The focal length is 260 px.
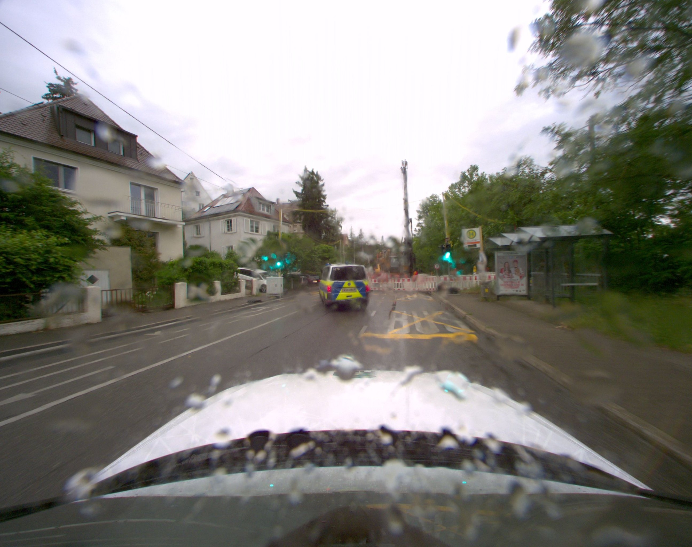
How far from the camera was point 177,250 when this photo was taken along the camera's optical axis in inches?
741

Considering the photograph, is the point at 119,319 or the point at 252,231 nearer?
the point at 119,319

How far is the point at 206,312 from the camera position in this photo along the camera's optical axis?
35.4 feet

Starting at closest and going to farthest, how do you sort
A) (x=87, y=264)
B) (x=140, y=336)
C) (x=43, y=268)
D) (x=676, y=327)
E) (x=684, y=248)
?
(x=676, y=327), (x=140, y=336), (x=43, y=268), (x=87, y=264), (x=684, y=248)

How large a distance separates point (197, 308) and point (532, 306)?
13.9 meters

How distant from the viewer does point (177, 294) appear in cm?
1179

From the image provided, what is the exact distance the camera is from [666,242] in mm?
9307

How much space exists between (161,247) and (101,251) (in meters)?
7.36

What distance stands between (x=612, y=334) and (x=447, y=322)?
140 inches

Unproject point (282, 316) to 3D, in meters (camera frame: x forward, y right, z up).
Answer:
(9.38, -2.47, -1.59)

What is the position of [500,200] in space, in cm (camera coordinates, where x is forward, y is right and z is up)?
(782, 453, 212)

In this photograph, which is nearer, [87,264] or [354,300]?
[87,264]

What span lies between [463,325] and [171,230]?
20005 mm

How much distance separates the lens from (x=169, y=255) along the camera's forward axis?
18393 mm

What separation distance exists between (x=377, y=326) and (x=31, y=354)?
24.7 feet

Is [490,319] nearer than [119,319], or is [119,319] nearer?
[490,319]

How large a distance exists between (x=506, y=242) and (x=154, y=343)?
40.0ft

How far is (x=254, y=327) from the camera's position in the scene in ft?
25.1

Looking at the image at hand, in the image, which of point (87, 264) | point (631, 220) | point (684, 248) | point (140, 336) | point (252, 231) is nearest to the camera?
point (140, 336)

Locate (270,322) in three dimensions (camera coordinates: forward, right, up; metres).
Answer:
(8.40, -2.62, -1.61)

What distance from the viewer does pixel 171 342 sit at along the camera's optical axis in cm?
599

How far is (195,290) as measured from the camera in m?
13.0

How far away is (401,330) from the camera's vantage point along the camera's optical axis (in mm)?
6952
